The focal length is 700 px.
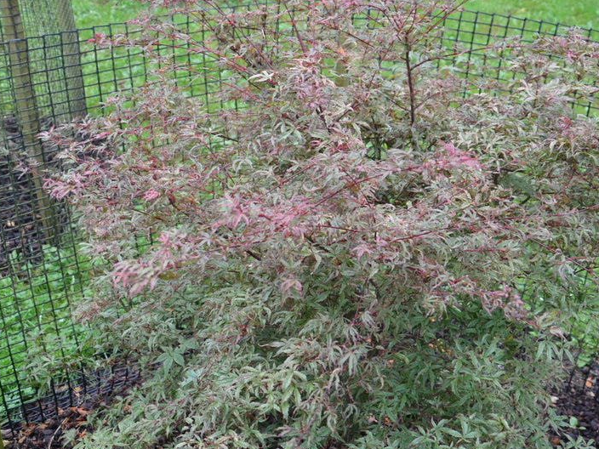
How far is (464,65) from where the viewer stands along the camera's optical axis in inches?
128

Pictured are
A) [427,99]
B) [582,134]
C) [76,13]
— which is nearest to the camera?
[582,134]

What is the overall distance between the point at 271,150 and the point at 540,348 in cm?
104

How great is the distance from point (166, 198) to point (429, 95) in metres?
1.07

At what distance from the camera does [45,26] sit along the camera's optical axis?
5233 mm

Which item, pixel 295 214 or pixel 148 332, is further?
pixel 148 332

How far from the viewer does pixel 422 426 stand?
2273 mm

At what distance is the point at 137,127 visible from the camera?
8.43 feet

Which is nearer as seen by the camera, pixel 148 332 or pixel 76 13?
pixel 148 332

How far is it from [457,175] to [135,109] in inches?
46.9

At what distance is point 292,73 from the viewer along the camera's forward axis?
2.14 m

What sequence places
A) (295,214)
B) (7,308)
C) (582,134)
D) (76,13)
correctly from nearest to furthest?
1. (295,214)
2. (582,134)
3. (7,308)
4. (76,13)

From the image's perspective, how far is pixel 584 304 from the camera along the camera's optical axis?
88.4 inches

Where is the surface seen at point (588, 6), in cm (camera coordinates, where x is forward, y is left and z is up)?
(762, -325, 245)

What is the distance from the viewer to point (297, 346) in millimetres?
1948

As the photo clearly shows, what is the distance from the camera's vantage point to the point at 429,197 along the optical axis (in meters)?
2.12

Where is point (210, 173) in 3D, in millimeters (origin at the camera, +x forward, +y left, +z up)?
(2167, 272, 156)

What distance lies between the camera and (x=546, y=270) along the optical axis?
2327 millimetres

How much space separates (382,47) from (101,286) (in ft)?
4.39

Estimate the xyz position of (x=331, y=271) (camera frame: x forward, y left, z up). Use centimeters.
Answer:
(207, -9, -14)

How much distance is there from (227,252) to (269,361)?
0.39 meters

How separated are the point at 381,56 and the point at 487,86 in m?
0.59

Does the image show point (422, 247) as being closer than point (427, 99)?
Yes
